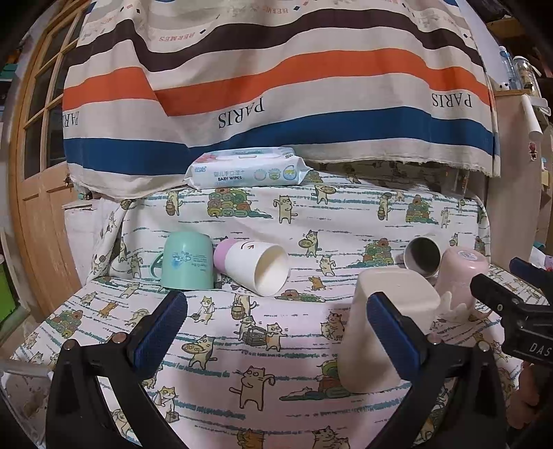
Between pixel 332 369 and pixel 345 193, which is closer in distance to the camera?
pixel 332 369

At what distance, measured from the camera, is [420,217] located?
39.1 centimetres

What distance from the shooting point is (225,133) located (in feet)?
1.367

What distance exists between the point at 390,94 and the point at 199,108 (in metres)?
0.381

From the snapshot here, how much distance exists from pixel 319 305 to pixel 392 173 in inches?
17.72

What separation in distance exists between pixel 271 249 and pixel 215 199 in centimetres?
13.2

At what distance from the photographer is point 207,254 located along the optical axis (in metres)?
0.325

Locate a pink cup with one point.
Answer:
(461, 276)

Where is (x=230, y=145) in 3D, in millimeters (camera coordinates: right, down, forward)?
(-97, -186, 427)

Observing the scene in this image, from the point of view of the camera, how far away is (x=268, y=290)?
0.317 metres

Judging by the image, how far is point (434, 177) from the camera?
0.513 metres

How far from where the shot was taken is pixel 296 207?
366 mm

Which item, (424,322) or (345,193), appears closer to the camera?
(424,322)

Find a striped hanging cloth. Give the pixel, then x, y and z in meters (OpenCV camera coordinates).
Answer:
(277, 86), at (0.003, -0.292, 0.358)

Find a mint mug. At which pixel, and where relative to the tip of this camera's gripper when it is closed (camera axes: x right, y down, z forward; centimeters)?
(187, 261), offset (-13.1, 1.0, 16.5)

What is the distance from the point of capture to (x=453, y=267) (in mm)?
207

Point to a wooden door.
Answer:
(38, 155)

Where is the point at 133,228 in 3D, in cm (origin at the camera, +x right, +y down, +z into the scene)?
(-26.9, -0.5, 33.9)

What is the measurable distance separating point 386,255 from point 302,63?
0.439m

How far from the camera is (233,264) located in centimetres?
30.6

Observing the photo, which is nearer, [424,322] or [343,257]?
[424,322]

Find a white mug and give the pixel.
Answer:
(422, 256)

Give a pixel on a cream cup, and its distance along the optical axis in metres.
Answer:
(361, 351), 0.136 metres
